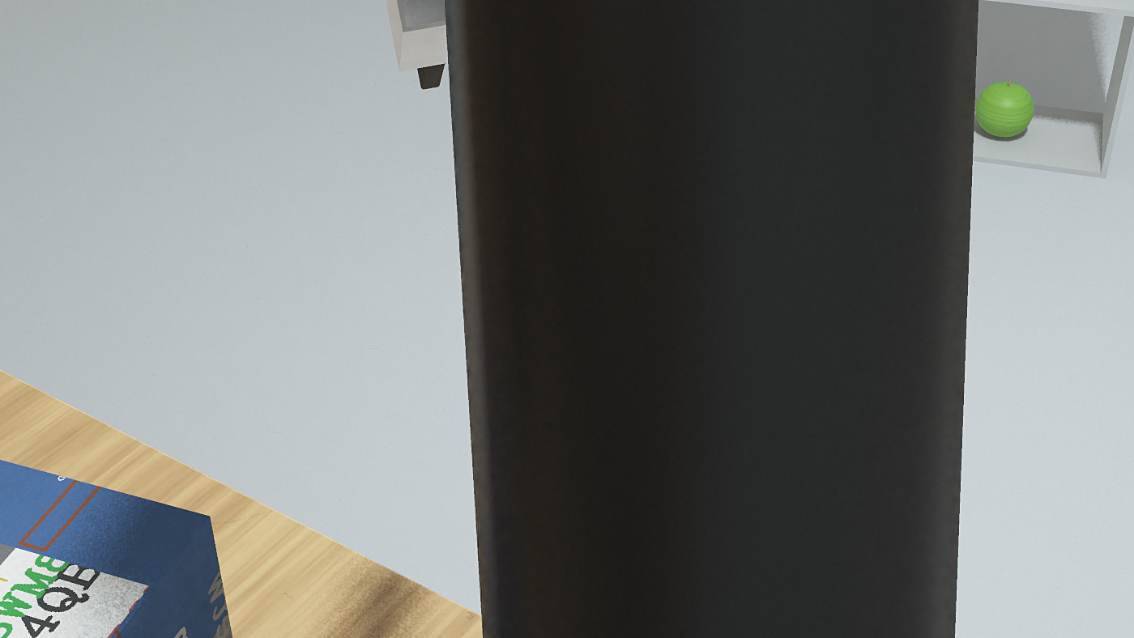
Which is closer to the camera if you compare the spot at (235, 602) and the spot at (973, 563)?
the spot at (235, 602)
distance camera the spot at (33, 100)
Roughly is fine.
8 feet
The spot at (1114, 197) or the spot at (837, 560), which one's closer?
the spot at (837, 560)
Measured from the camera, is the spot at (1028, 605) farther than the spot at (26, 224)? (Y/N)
N
